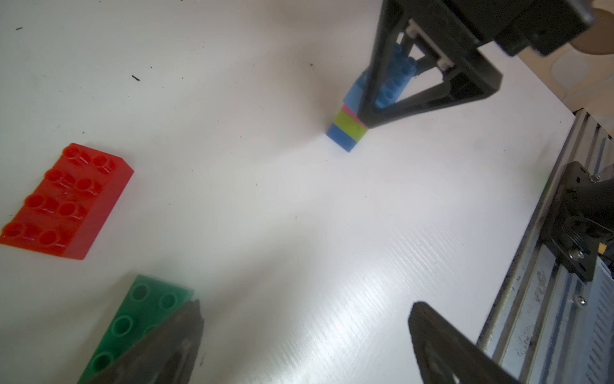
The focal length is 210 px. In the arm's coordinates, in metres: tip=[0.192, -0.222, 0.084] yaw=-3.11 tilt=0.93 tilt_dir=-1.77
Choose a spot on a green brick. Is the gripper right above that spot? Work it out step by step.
Green brick: at (346, 123)
Going straight down, the gripper lands at: (277, 306)
Error right in the picture ≈ 0.053 m
Error up in the picture ≈ 0.145 m
Picture right, in the arm's axes = (cos(yaw), sin(yaw)) = (cos(-3.11), sin(-3.11)) = (-1.000, -0.032)
Picture up, in the arm's axes = (-sin(yaw), cos(yaw)) = (0.032, -1.000)
Move = error right × picture right + error up × picture up = 0.053 × (-1.000, -0.032) + 0.145 × (0.032, -1.000) = (-0.048, -0.147) m
Target = tip + move = (0.192, -0.222) + (-0.048, -0.147) = (0.144, -0.369) m
Length of the move = √((-0.048)² + (-0.147)²) = 0.155 m
Lined up (within 0.02 m)? 0.155 ≥ 0.02, so no
